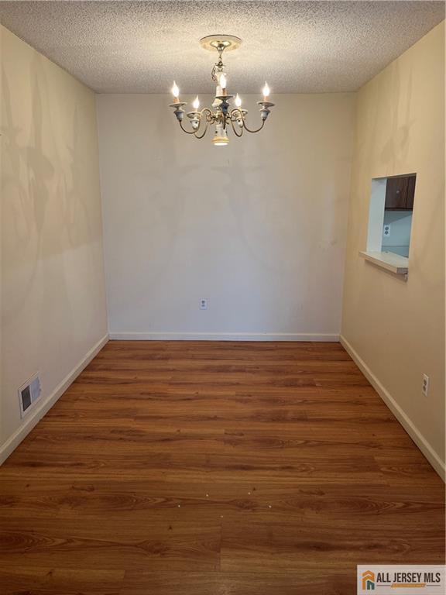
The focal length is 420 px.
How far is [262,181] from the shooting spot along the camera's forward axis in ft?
13.9

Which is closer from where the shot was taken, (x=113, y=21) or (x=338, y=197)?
(x=113, y=21)

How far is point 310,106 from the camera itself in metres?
4.08

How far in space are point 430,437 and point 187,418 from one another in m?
1.58

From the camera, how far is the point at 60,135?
3.30 meters

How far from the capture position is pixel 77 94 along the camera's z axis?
11.8 feet

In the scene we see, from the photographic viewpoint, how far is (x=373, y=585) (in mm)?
1743

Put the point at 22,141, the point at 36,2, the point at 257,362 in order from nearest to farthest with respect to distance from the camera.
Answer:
the point at 36,2, the point at 22,141, the point at 257,362

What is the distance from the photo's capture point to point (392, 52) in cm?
290

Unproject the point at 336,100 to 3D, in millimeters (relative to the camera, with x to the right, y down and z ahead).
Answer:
(1097, -1906, 4055)

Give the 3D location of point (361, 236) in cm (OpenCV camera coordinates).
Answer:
(129, -57, 390)

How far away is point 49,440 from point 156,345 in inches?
71.5

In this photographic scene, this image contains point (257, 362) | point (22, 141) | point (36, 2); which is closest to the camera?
point (36, 2)

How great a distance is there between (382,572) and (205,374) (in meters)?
2.19

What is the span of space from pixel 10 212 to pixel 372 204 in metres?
2.82

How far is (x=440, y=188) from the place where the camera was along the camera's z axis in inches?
94.7

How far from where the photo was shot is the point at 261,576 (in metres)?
1.79

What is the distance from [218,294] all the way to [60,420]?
2089 mm

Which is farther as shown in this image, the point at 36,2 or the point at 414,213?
the point at 414,213

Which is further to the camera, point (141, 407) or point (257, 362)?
point (257, 362)

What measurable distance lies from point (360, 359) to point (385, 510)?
188cm

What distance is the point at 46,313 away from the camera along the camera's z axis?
3.05m

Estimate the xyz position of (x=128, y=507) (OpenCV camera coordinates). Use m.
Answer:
(-0.49, 1.08, 2.17)
